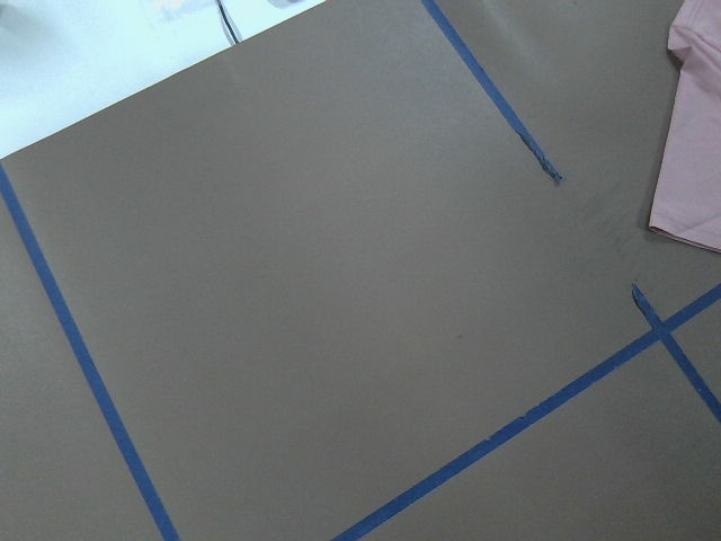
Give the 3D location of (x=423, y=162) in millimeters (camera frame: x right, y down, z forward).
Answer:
(53, -95, 447)

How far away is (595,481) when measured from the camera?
39.5 cm

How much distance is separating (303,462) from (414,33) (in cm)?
38.0

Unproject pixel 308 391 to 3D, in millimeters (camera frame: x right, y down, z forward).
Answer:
(-41, 91, 402)

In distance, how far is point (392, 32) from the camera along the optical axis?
1.557 ft

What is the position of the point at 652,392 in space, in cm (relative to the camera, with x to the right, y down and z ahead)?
(22.9, 9.4, 41.1)

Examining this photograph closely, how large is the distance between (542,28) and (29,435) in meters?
0.547

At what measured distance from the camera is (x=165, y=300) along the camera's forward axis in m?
0.414

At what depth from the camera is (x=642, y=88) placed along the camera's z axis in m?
0.472

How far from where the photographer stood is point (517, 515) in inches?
15.26

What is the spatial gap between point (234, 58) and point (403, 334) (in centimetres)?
28.4

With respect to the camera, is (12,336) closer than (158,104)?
Yes

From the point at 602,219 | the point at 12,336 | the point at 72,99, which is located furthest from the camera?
the point at 72,99

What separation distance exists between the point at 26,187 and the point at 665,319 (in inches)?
21.01

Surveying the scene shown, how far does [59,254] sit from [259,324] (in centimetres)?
17.1

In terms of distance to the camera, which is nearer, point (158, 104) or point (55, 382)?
point (55, 382)

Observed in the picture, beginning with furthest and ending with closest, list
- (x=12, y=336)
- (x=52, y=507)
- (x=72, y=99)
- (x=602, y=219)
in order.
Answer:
(x=72, y=99)
(x=602, y=219)
(x=12, y=336)
(x=52, y=507)

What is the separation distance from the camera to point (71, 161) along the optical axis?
43.6 centimetres

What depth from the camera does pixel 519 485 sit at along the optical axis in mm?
392

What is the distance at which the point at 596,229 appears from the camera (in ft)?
1.443

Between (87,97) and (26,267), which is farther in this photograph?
(87,97)

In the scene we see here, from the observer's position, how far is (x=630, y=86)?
0.472 metres
